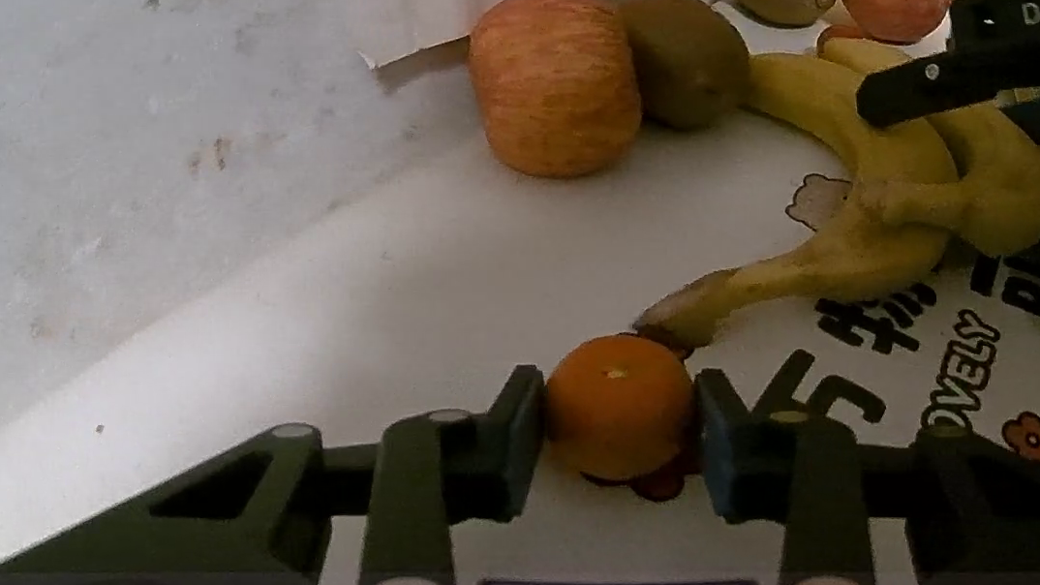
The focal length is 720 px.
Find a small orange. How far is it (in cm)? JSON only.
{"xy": [619, 396], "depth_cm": 13.5}
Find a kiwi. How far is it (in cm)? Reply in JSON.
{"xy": [688, 50], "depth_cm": 26.2}
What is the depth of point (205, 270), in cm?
19.6
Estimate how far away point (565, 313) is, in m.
0.201
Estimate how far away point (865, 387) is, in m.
0.184
